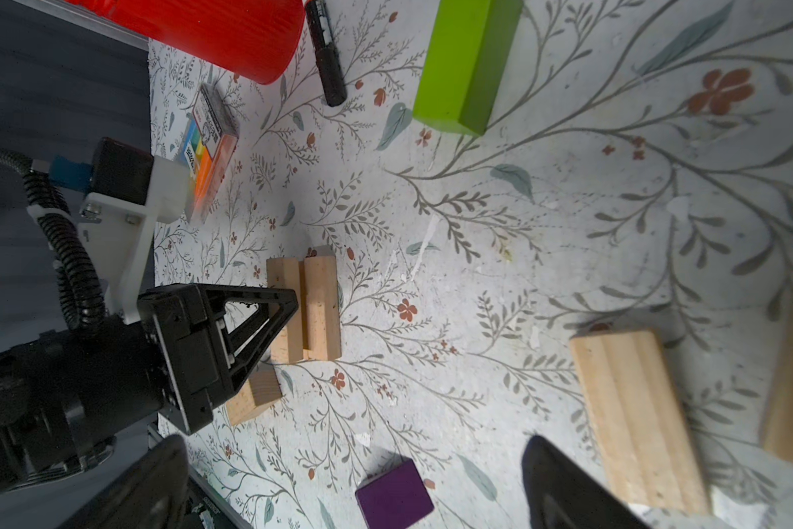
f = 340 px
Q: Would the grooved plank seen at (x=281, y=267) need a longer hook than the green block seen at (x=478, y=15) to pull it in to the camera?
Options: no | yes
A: yes
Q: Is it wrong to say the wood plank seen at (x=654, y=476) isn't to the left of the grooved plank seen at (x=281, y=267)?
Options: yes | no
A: no
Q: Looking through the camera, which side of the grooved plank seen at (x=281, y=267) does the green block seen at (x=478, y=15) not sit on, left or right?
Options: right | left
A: left
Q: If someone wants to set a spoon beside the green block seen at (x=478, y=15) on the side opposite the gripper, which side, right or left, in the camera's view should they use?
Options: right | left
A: right
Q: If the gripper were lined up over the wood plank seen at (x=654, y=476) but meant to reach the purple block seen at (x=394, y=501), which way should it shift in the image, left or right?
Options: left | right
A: left
